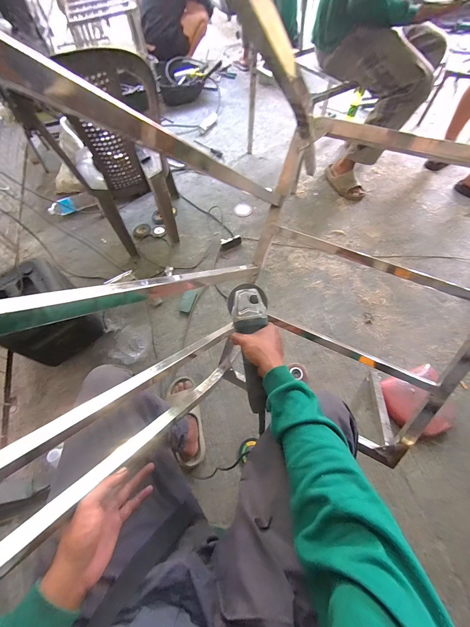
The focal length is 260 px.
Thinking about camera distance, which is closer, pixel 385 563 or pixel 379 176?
pixel 385 563

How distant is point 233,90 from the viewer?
2238 millimetres

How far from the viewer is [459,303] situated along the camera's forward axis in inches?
45.86

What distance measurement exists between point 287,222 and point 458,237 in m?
0.917

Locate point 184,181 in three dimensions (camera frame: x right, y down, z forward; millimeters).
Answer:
(-314, -823, 1605)

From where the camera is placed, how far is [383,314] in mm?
1155

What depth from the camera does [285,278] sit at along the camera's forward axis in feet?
4.184

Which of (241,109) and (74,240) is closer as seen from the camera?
(74,240)

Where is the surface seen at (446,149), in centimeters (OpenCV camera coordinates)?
(135.5, -105.3, 165.3)

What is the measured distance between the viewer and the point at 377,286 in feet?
4.022

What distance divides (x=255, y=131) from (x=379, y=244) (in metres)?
1.199

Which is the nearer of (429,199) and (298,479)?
(298,479)

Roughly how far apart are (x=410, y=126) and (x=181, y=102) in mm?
1887

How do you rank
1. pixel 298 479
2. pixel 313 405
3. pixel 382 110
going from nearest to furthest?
pixel 298 479 < pixel 313 405 < pixel 382 110

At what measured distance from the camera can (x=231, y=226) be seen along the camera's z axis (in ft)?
4.758

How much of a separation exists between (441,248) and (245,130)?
60.98 inches

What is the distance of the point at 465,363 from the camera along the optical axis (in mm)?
492

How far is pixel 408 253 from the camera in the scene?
1.337 m

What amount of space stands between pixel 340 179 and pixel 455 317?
3.176ft

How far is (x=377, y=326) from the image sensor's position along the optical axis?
1131 millimetres

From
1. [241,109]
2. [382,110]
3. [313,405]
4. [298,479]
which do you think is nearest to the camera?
[298,479]

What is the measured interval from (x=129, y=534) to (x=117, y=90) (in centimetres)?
112.7

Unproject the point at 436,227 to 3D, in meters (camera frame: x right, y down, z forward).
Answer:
(1.114, -0.476, 1.429)
